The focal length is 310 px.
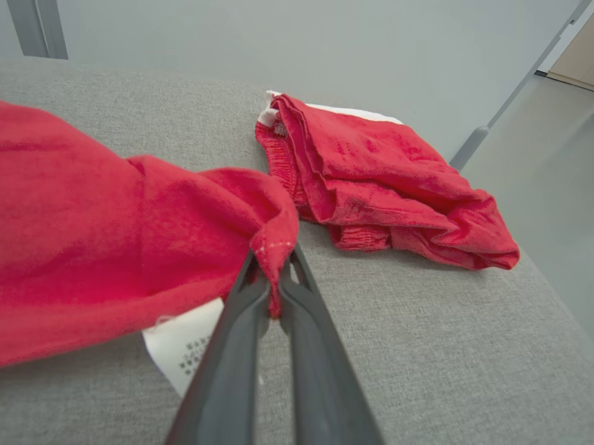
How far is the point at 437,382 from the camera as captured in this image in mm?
161

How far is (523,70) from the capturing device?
2.438 feet

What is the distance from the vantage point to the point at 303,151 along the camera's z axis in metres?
0.19

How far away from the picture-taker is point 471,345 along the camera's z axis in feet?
0.60

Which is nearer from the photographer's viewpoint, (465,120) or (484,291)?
(484,291)

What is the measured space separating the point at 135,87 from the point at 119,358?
0.24 meters

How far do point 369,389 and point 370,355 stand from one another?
0.053ft

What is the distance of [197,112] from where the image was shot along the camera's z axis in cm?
25.5

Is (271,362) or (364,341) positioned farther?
(364,341)

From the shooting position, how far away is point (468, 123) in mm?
830

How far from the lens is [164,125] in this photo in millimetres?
226

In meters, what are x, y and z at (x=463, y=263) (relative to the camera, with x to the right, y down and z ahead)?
(0.109, 0.027, 0.213)

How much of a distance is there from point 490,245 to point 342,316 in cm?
10.5

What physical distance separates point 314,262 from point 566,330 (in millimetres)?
190

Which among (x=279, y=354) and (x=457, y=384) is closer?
(x=279, y=354)

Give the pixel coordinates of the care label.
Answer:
(180, 351)

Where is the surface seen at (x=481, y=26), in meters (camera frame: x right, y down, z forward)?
(0.374, -0.398, 0.643)

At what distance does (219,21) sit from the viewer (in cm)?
52.2

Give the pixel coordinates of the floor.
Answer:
(580,155)
